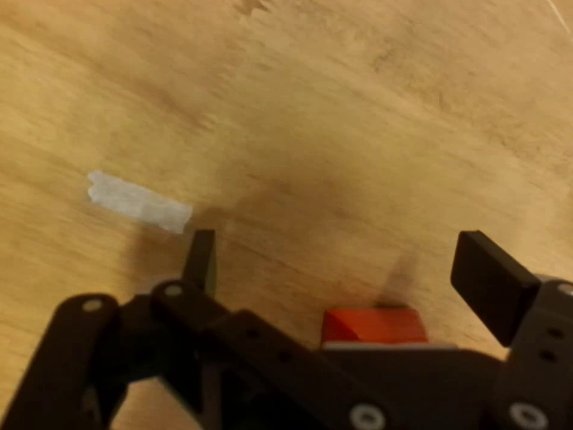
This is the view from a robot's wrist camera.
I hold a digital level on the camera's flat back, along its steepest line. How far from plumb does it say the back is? 75°
